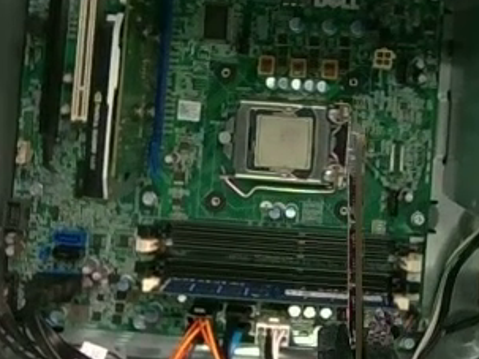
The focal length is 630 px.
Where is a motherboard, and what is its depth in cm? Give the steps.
Position in the image: (199, 84)
Opposite edges: (20, 94), (434, 140)
Size in pixels = sqrt((434 - 20)^2 + (140 - 94)^2) = 417 px
Real size: about 24.3 cm
Depth = focal length * real size / size in pixels = 630 * 24.3 / 417 = 36.7 cm
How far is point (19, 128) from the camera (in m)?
0.364
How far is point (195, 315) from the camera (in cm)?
35.0
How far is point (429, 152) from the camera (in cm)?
36.6
